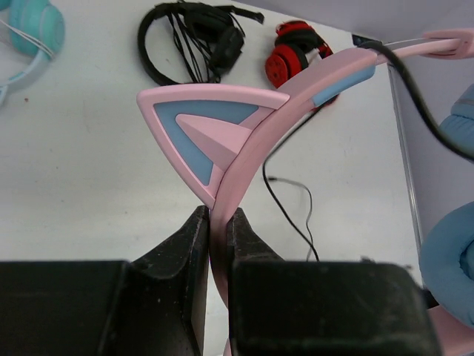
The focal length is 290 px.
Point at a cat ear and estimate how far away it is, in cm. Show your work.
Pixel: (201, 124)
Edge pixels: (158, 87), (242, 146)
Apparent size = sqrt((242 - 158)^2 + (146 - 87)^2) = 103 px
Real size: about 3.7 cm
Distance = focal length * real size / apparent size = 290 * 3.7 / 103 = 10.4 cm
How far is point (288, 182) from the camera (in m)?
0.60
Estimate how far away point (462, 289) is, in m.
0.15
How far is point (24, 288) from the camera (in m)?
0.03
